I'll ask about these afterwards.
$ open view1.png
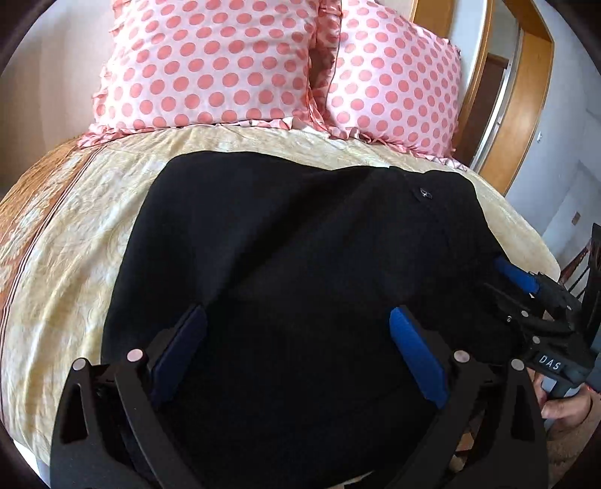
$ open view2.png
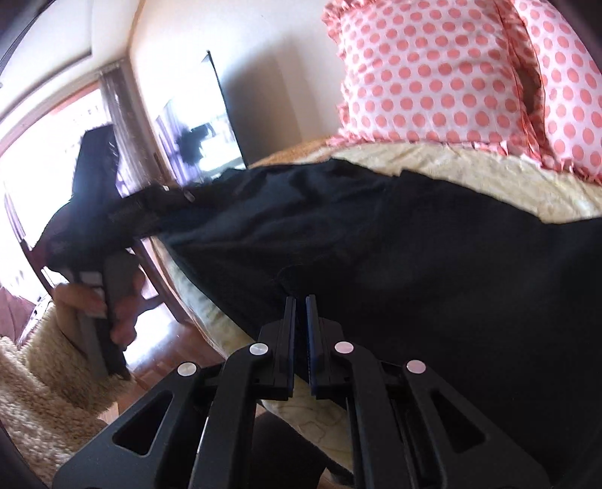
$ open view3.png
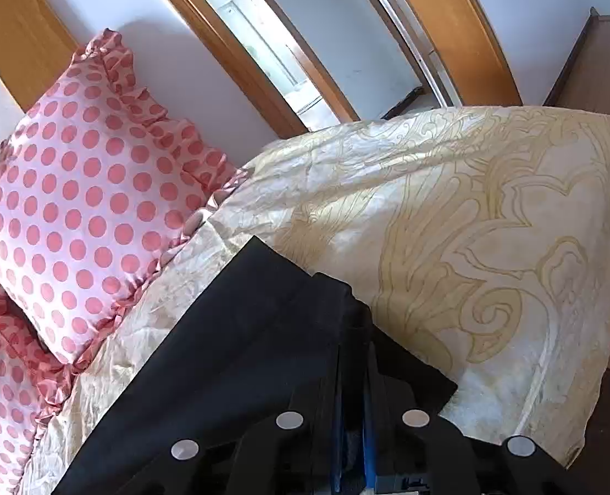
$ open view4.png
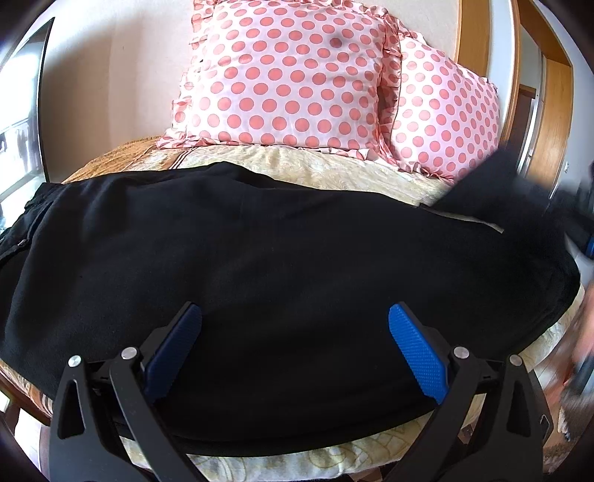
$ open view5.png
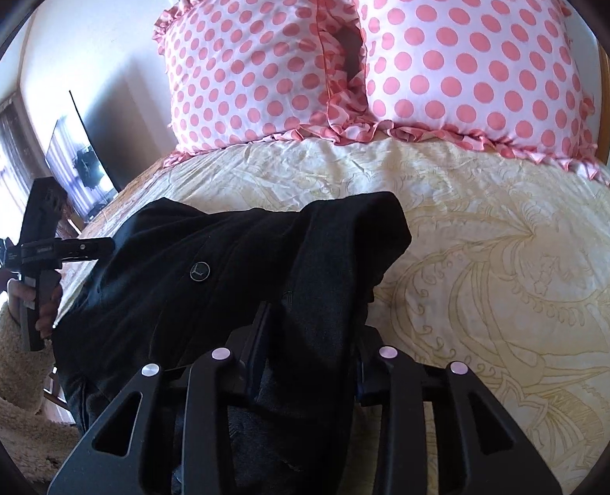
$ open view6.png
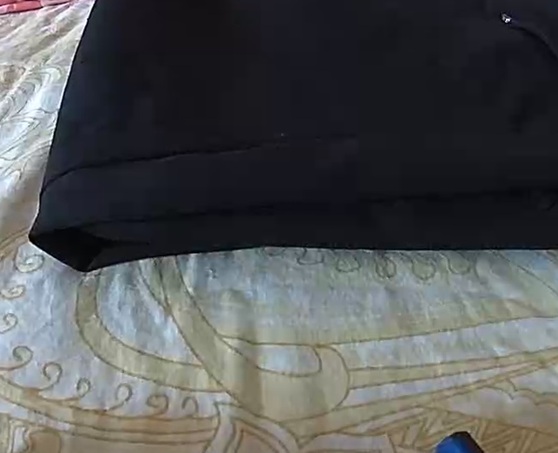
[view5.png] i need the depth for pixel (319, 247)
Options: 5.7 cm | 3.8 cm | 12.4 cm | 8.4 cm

12.4 cm

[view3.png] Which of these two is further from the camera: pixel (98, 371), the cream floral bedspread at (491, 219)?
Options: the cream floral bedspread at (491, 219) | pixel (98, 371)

pixel (98, 371)

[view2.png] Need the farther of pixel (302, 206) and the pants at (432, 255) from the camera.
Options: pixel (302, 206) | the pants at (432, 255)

pixel (302, 206)

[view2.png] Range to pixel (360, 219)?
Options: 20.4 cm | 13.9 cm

20.4 cm

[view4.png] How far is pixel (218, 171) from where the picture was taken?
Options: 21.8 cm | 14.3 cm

21.8 cm

